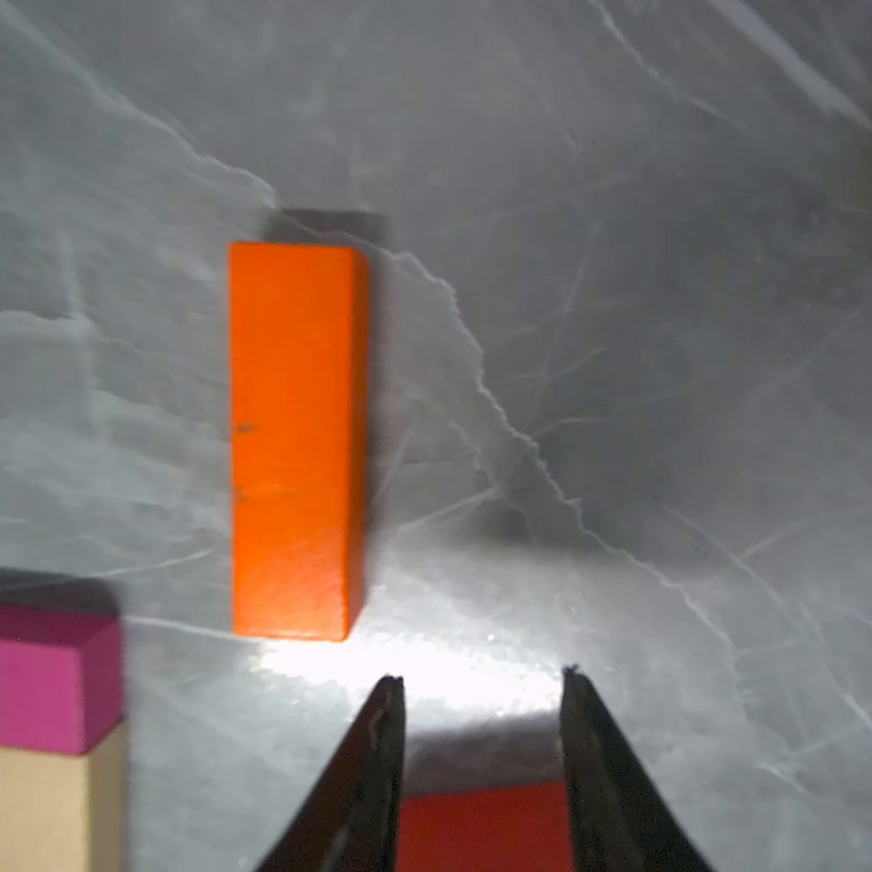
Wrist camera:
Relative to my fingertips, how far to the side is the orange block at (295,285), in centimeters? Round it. left by 4
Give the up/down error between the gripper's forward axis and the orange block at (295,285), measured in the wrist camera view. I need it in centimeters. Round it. up by 6
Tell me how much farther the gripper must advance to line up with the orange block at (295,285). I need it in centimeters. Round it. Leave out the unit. 5
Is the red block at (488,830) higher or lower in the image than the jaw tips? lower
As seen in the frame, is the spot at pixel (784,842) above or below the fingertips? below
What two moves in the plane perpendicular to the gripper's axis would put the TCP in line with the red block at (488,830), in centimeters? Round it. right by 1, then down by 6
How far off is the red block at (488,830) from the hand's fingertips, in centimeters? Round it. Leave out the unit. 6
